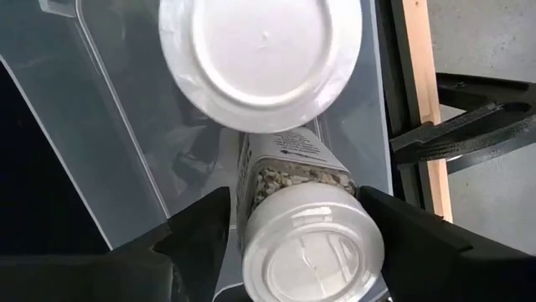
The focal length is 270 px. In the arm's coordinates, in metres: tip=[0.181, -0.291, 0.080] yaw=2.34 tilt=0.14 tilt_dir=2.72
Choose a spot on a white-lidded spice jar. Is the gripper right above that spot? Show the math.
White-lidded spice jar: pixel (311, 242)
Going straight down, the gripper lands at: (299, 201)
Offset right in the image: about -0.005 m (measured parallel to the ground, though from here the point appears right of the landing spot)
Offset up in the image: about 0.006 m (measured parallel to the ground, though from here the point appears below the landing spot)
Image right, in the arm's axes = (cos(yaw), sin(yaw)) = (cos(2.34), sin(2.34)) = (-0.696, 0.718)
Image up, in the arm's axes = (-sin(yaw), cos(yaw)) = (-0.718, -0.696)
Move = offset right * image right + offset up * image up = -0.005 * (-0.696, 0.718) + 0.006 * (-0.718, -0.696) = (-0.001, -0.008) m
New position = tip + move = (0.181, -0.291) + (-0.001, -0.008) = (0.180, -0.299) m
Distance to move = sqrt((-0.001)^2 + (-0.008)^2) = 0.008 m
Lined up (within 0.02 m)? 0.008 < 0.02, so yes
